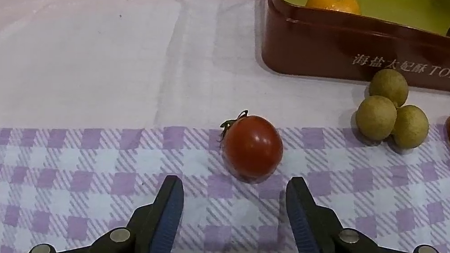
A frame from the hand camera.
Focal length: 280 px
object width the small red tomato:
2.8 centimetres
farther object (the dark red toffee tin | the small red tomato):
The dark red toffee tin
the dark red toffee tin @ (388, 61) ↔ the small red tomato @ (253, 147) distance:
10.4 centimetres
